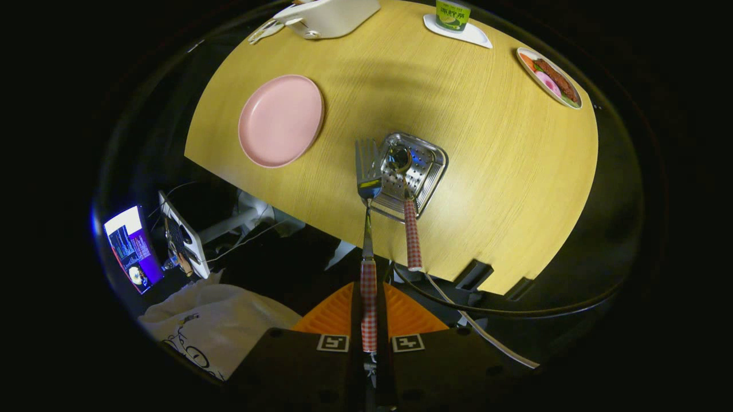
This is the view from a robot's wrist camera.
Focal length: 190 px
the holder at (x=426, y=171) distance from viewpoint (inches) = 10.8
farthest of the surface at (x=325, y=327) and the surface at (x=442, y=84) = surface at (x=442, y=84)
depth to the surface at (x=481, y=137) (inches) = 9.5
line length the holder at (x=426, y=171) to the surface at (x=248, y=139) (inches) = 14.1
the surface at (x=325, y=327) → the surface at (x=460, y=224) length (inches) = 11.3
